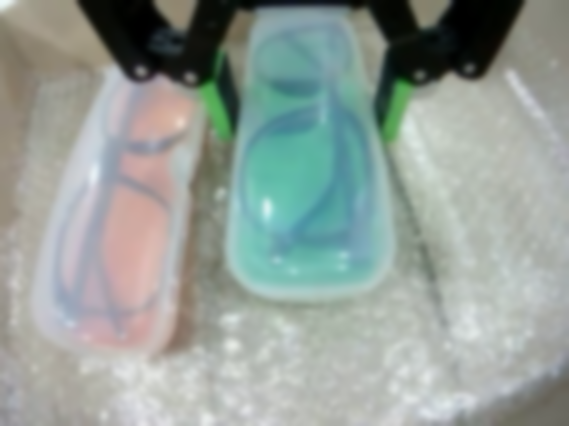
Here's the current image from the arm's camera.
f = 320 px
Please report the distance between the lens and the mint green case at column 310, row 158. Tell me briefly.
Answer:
It's about 0.11 metres away.
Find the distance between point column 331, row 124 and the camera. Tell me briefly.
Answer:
0.12 metres, roughly.
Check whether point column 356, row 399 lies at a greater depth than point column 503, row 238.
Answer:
No
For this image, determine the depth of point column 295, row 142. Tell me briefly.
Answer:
Somewhere near 0.11 metres.
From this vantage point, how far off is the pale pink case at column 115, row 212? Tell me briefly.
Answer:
Close to 0.12 metres.
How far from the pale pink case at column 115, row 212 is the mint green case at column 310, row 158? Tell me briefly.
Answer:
The distance is about 0.08 metres.
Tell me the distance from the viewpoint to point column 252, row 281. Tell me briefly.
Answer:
Point column 252, row 281 sits about 0.10 metres away.
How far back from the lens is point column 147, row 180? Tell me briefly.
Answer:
Close to 0.13 metres.
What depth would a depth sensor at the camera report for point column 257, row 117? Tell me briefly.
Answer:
Estimated at 0.12 metres.
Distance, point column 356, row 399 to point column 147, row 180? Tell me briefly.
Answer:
Roughly 0.12 metres in a straight line.
